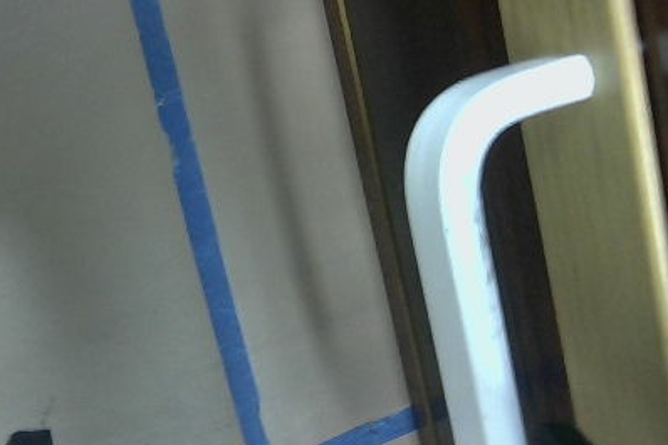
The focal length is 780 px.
Sorting the image centre and the brass plate located at column 600, row 261 by x ascending, which comes first, the object or the centre?

the centre

Would tapping the white bent handle located at column 455, row 261 from the left move it closer to the middle of the image?

no

